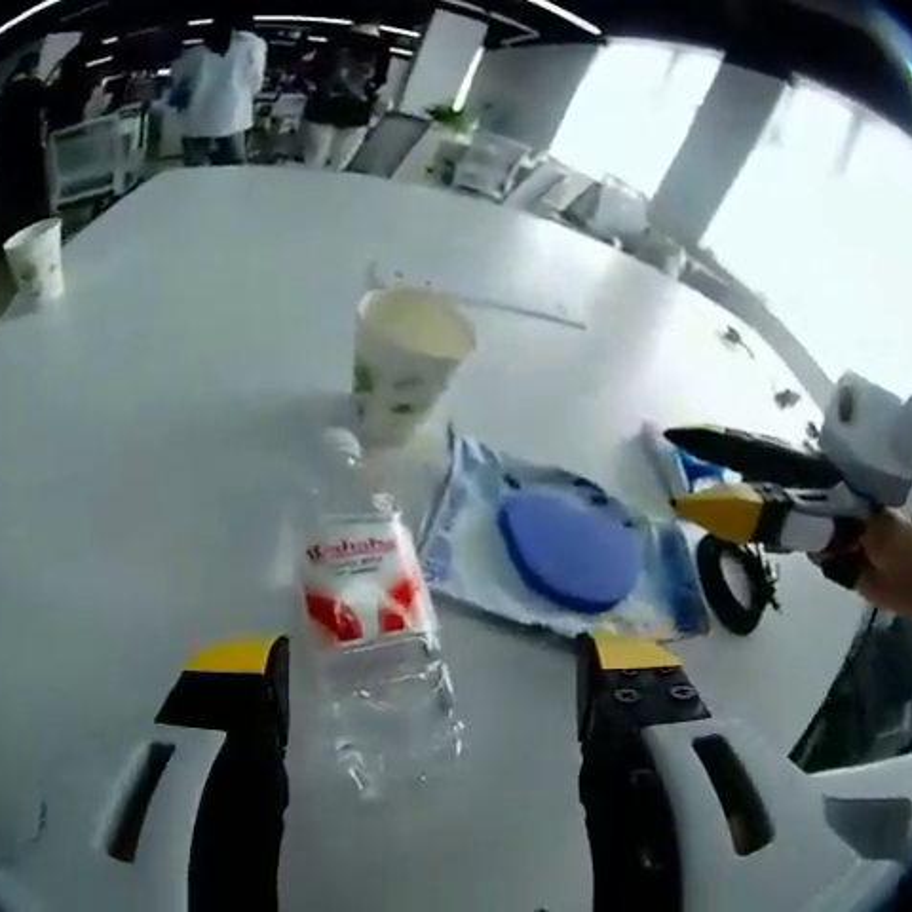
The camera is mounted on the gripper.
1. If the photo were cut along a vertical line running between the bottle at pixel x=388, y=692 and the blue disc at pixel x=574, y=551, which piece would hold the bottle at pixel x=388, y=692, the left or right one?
left
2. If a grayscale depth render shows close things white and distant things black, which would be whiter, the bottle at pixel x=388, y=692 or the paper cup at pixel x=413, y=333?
the bottle
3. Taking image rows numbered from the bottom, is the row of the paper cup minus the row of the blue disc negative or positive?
positive
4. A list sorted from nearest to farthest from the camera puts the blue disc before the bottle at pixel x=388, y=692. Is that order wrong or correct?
wrong
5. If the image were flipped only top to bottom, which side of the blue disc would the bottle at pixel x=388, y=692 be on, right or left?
left
